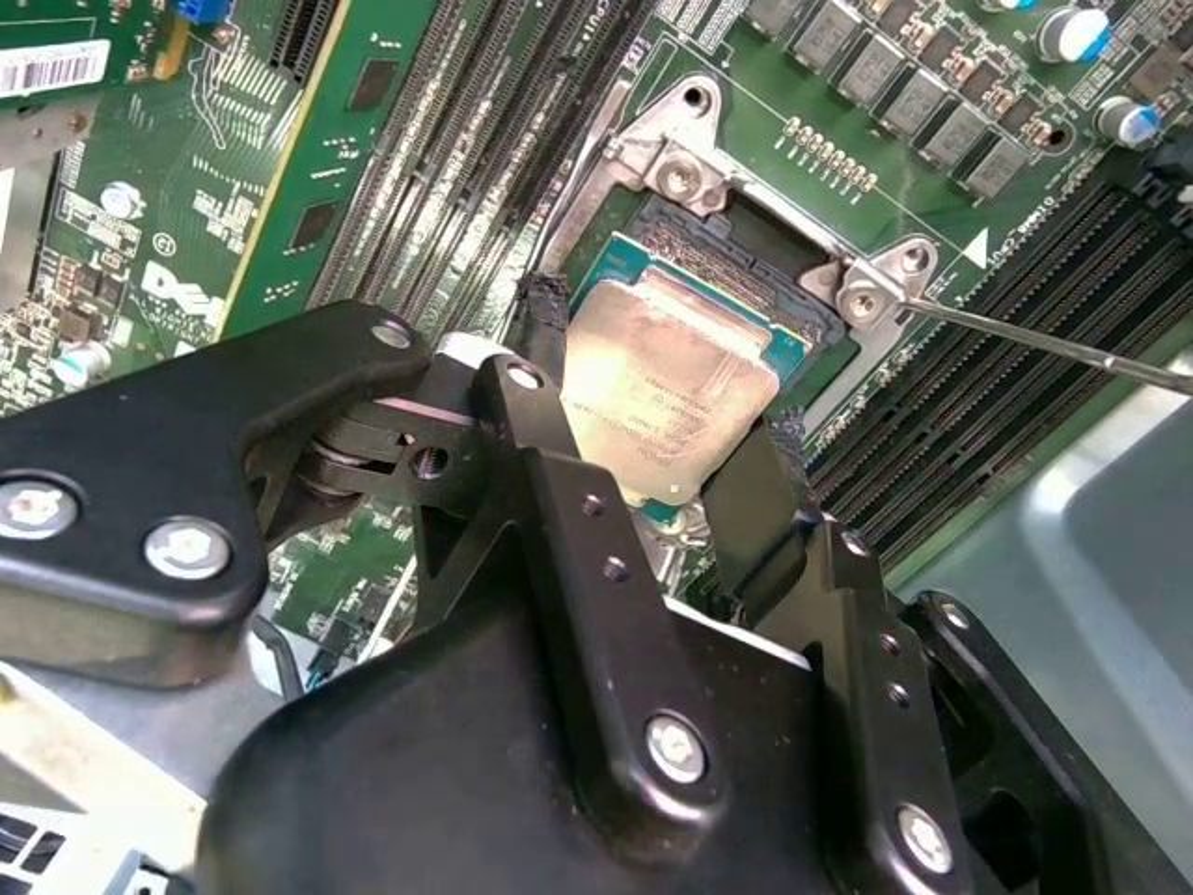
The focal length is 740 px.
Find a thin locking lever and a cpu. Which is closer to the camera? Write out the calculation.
Thin locking lever: at (1065, 349), depth: about 11.5 cm
Cpu: at (670, 399), depth: about 14.7 cm
Depths: 11.5 < 14.7
Closer to the camera: thin locking lever
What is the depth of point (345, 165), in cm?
14.0
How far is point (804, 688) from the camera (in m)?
0.087
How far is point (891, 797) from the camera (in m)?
0.069
